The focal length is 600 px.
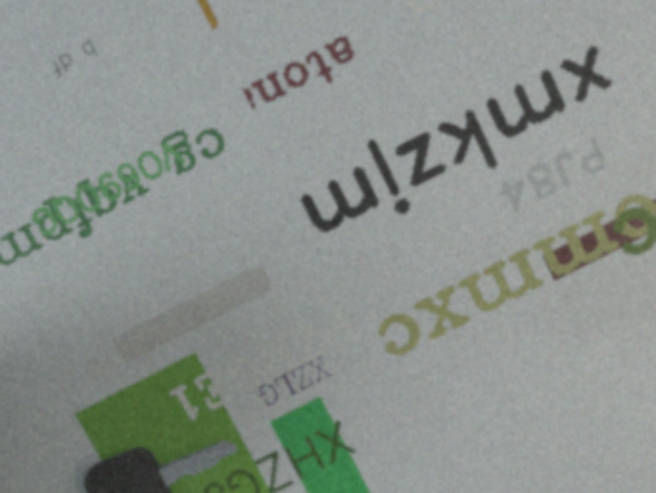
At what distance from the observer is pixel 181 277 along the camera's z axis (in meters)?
0.189

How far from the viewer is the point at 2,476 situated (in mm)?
187

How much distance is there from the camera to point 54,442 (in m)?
0.189

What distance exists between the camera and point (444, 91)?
19.4cm

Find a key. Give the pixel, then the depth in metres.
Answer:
[142,484], 0.191 metres

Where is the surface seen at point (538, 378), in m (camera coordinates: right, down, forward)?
(0.068, 0.044, 0.208)

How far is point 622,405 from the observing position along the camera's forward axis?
0.697ft

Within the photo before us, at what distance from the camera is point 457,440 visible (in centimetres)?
20.6

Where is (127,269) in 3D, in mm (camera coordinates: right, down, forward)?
(-65, 7, 186)

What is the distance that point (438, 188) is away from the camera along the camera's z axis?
197mm

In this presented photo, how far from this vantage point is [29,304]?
183mm
